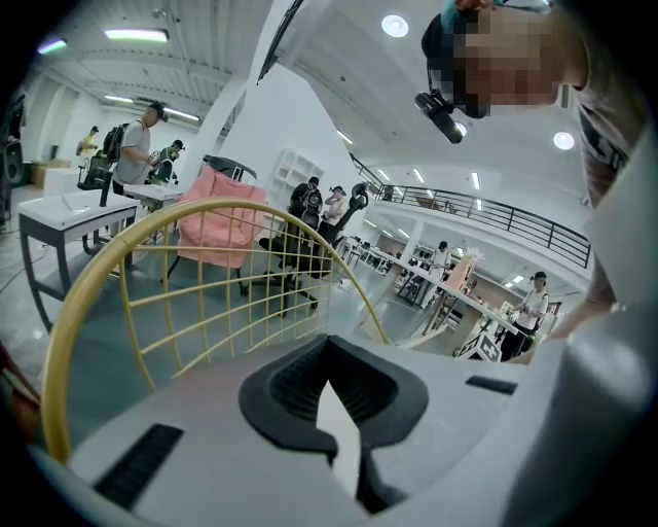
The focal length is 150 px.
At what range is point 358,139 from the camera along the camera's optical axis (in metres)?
6.926

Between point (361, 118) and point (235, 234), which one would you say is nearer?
point (235, 234)

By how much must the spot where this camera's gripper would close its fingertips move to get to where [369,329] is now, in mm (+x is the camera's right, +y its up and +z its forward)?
(175, -254, 516)

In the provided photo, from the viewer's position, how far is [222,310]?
891mm

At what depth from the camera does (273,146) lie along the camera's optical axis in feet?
8.602

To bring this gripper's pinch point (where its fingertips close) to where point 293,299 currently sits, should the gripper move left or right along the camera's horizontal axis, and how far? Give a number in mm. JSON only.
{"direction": "left", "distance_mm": 333}

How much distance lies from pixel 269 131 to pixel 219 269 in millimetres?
2902

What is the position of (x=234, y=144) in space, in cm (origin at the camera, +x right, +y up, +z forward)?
(-173.8, 216.0, 222.5)

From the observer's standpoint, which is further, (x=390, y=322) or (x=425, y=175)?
(x=425, y=175)

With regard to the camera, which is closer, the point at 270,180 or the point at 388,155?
the point at 270,180

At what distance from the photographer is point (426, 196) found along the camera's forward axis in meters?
5.469

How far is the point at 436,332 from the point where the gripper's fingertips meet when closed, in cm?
111.5

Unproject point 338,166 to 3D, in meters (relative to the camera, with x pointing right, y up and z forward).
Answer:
(0.283, 2.404, 3.593)

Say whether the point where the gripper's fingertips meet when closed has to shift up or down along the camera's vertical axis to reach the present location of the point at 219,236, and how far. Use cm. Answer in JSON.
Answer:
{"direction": "up", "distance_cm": 21.0}

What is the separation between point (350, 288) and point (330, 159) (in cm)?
311.0

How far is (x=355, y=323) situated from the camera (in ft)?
2.246

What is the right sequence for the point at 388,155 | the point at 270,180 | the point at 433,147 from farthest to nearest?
the point at 388,155 > the point at 433,147 > the point at 270,180

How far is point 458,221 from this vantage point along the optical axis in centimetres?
387.9

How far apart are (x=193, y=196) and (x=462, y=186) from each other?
9.289 metres

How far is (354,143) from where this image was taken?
291.51 inches

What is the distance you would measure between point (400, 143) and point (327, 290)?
776.8 cm

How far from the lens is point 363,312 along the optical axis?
669mm

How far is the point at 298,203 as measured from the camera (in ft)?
8.586

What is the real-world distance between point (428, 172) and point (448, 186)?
131.2 centimetres

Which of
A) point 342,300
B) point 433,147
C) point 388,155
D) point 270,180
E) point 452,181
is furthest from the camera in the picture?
point 388,155

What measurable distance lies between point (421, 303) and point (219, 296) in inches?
167.31

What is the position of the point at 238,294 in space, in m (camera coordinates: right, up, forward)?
(-0.713, -0.280, 1.108)
